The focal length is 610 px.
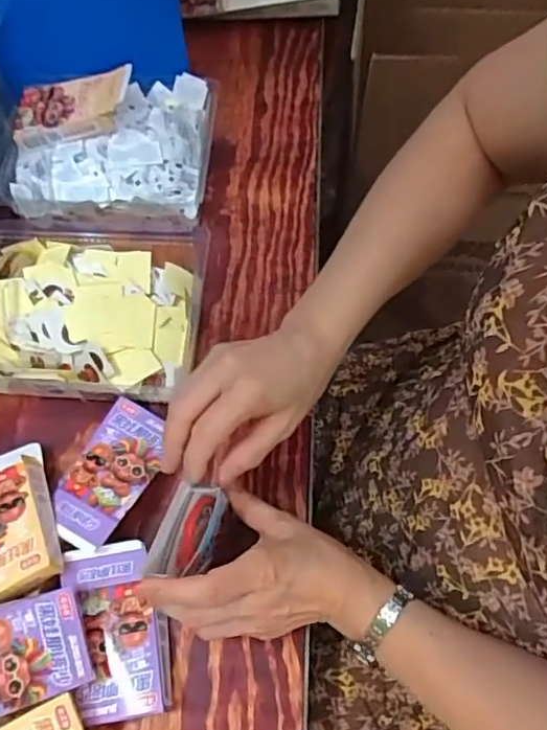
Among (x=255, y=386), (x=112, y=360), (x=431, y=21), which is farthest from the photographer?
(x=431, y=21)

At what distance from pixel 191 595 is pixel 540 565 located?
0.208 m

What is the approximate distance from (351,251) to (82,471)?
0.889 ft

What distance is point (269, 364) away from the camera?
1.321 ft

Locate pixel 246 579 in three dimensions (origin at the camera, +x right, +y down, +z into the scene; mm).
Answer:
(-17, 138, 385)

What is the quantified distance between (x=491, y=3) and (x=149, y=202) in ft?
2.515

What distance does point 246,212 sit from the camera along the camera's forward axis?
0.636 metres

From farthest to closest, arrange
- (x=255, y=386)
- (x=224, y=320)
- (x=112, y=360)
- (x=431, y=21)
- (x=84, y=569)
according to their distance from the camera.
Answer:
1. (x=431, y=21)
2. (x=224, y=320)
3. (x=112, y=360)
4. (x=84, y=569)
5. (x=255, y=386)

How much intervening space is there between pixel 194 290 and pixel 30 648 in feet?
1.039

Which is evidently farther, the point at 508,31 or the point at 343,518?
the point at 508,31

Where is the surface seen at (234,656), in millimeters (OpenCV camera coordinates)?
(-29, 219, 448)

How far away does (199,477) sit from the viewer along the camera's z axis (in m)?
0.403

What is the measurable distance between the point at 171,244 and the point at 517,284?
1.138ft

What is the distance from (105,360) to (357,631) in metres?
0.294

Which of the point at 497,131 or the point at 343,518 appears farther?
the point at 343,518

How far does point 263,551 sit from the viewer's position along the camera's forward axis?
0.396 m

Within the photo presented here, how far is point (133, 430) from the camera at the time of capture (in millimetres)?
500

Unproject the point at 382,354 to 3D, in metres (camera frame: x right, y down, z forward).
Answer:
(0.104, -0.010, 0.589)

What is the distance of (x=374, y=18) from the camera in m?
0.957

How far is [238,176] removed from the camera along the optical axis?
65.5 centimetres

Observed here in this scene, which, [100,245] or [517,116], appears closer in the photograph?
[517,116]

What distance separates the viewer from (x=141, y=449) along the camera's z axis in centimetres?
49.0

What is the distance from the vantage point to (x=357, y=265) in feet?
1.434
